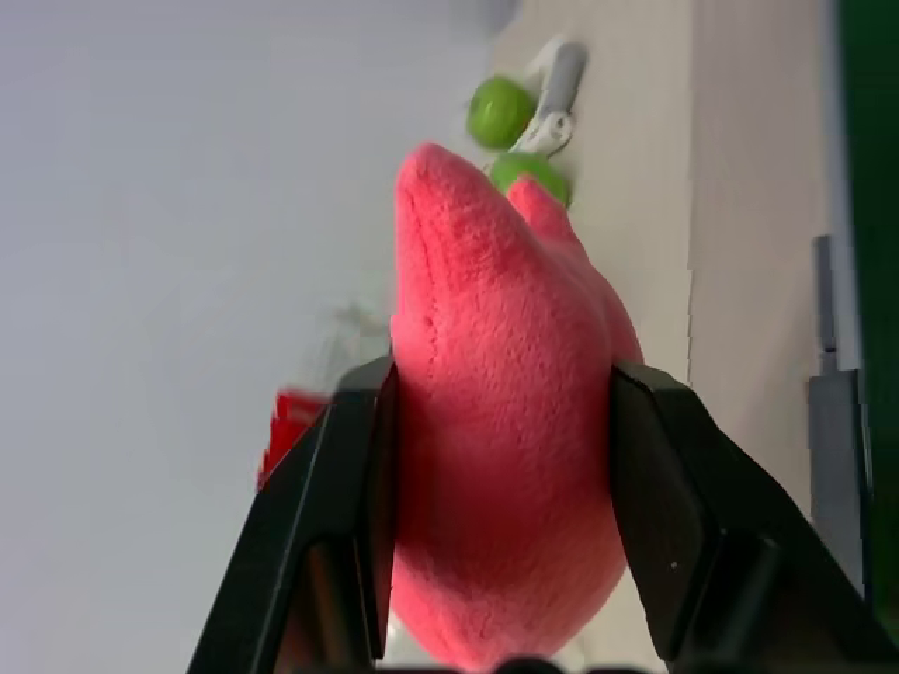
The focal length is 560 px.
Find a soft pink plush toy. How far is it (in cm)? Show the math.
Pixel: (510, 330)
Edges: (400, 406), (607, 407)
Size in pixels = sqrt((607 - 400)^2 + (407 - 406)^2) = 207 px
True size: about 3.2 cm
Depth = focal length * true size / size in pixels = 560 * 3.2 / 207 = 8.7 cm
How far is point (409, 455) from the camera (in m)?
0.09
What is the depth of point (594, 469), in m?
0.09
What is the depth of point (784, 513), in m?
0.06
